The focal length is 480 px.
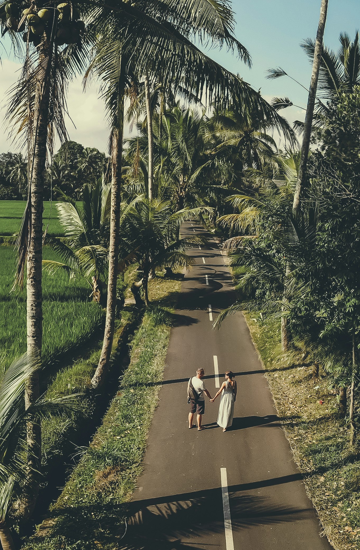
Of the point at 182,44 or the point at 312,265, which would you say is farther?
the point at 312,265

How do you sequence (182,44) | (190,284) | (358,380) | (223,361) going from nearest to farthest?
1. (182,44)
2. (358,380)
3. (223,361)
4. (190,284)

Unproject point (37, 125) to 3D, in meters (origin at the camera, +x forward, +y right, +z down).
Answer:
(6.98, -2.10, -2.20)

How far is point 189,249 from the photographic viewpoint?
32396 mm

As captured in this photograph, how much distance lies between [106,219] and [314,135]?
31.7 ft

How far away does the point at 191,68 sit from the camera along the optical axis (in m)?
6.95

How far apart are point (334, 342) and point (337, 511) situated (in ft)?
10.4

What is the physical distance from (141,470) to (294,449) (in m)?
3.18

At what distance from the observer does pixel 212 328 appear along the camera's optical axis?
17.4 metres

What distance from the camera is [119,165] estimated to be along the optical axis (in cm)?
1190

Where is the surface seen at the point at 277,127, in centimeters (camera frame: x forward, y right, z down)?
(791, 158, -240)

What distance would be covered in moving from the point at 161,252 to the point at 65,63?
38.4 ft

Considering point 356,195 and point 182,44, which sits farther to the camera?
point 356,195

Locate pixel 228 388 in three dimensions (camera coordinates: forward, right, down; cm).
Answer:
(1032, 103, 242)

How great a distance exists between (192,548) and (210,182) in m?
29.9

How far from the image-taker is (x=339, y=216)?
27.9 ft

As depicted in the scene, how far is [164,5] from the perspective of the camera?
719cm

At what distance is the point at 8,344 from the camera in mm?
14208

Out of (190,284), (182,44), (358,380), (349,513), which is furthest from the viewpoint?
(190,284)

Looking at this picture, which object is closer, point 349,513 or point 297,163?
point 349,513

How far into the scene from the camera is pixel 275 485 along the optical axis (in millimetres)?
8774

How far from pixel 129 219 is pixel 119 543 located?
11.7 metres

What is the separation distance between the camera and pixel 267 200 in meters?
16.4
